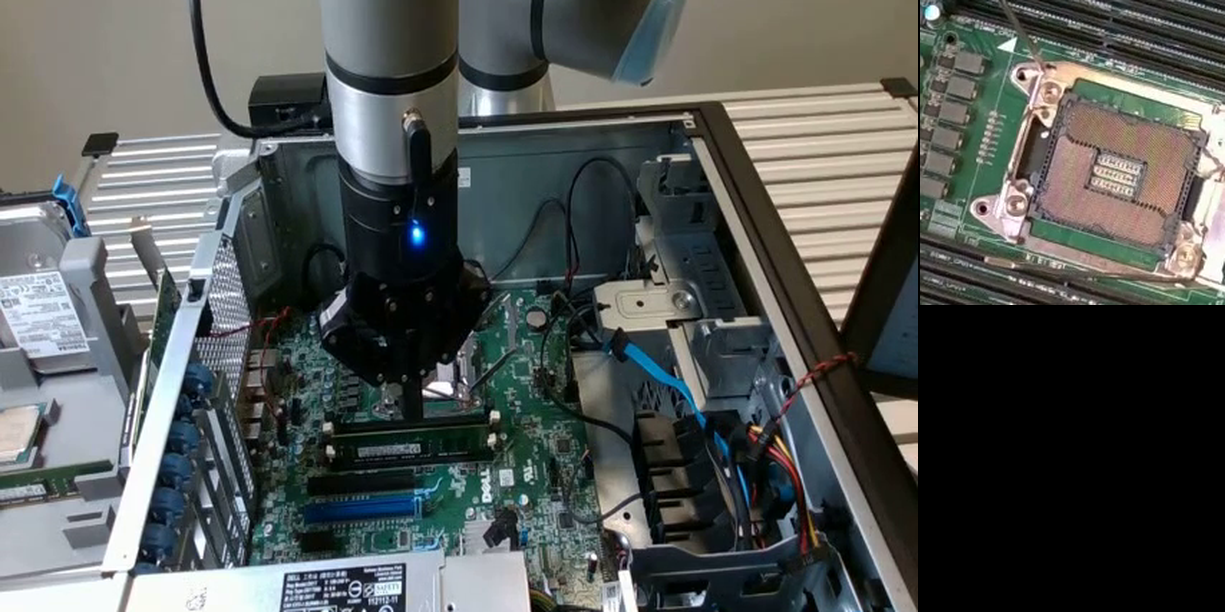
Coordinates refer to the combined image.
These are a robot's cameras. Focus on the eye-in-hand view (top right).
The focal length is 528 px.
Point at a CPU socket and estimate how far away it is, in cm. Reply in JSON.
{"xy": [1118, 178], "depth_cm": 21.2}
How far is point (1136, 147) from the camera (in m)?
0.210
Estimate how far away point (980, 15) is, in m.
0.210
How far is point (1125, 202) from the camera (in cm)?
21.1
